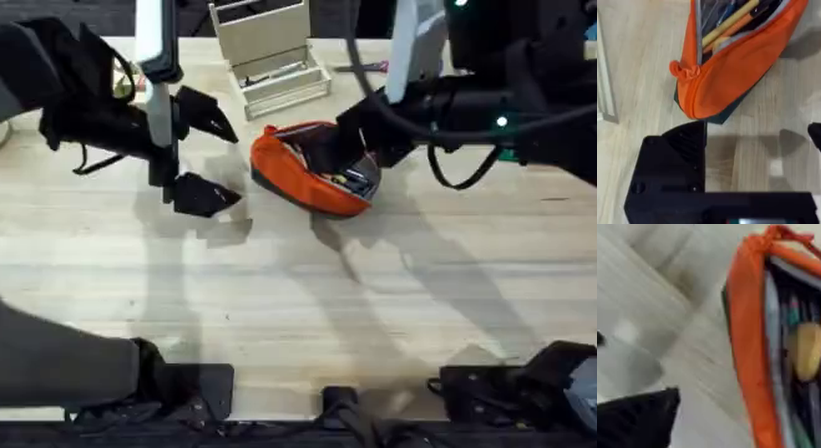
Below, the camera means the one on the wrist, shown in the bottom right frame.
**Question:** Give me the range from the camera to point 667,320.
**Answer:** It's 42.6 cm away.

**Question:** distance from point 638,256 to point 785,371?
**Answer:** About 18.8 cm, straight-line.

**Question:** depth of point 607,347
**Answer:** I'd estimate 43.5 cm.

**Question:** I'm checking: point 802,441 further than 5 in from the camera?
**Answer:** Yes

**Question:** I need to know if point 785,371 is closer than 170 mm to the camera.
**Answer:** No

